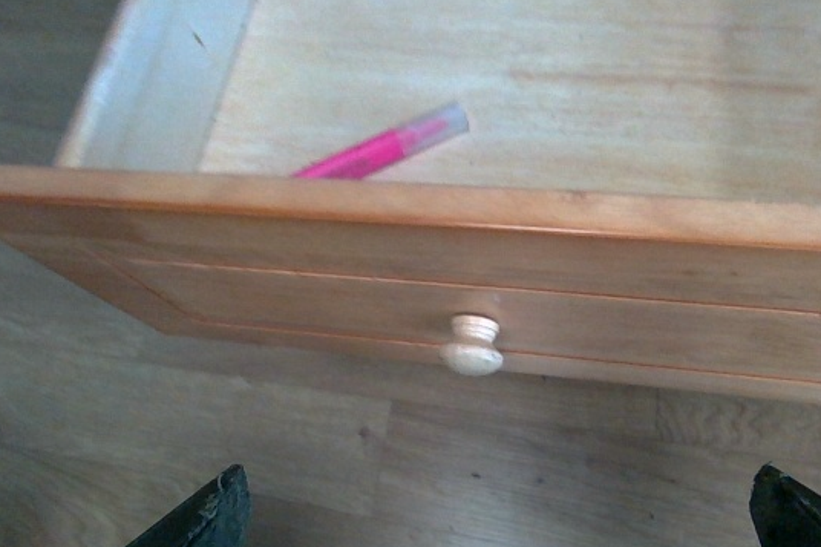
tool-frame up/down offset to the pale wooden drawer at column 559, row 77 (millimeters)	up: 33
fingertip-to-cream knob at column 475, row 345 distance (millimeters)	128
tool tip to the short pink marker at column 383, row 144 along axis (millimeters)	233
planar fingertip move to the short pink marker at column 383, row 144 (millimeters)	left: 35, up: 5
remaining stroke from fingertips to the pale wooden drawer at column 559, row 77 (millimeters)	262
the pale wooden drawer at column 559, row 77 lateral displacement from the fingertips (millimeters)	right: 54
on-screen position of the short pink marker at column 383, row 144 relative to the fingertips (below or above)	above
